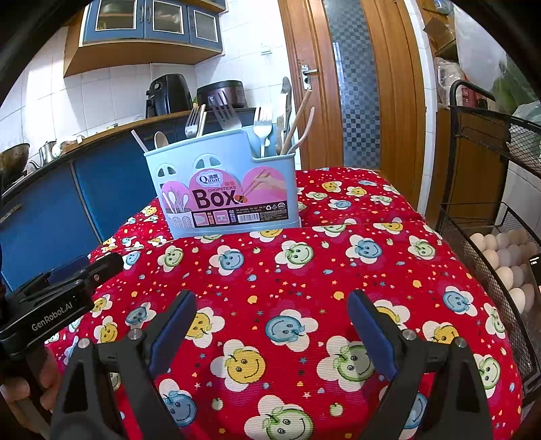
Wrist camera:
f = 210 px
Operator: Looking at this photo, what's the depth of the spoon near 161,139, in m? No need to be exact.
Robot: Around 0.25 meters.
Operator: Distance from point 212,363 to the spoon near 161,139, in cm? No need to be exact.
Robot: About 29 centimeters.
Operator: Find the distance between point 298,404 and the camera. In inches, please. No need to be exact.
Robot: 4 inches from the camera.
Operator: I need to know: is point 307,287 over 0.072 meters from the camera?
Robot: Yes
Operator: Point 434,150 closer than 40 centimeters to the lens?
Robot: No
